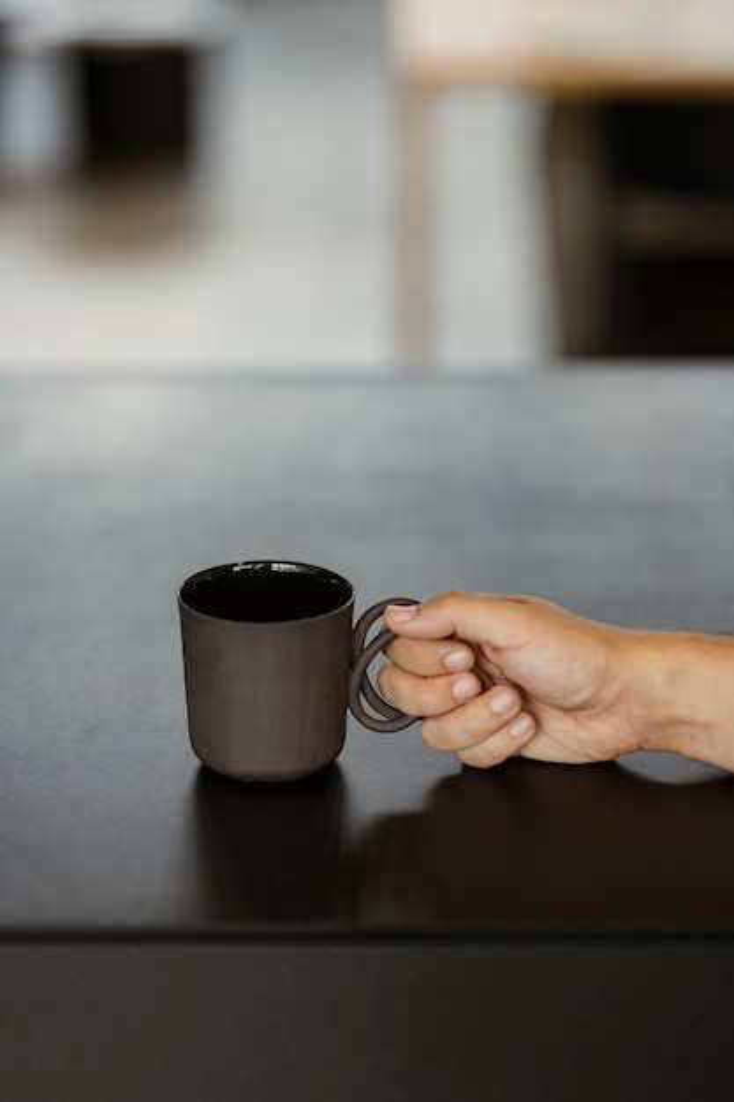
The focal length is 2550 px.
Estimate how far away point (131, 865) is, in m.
1.088
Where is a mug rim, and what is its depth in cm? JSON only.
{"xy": [271, 569], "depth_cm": 119.6}
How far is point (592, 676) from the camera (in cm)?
115.7
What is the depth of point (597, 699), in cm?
116.1
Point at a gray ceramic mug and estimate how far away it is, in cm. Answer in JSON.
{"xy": [277, 668], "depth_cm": 112.8}
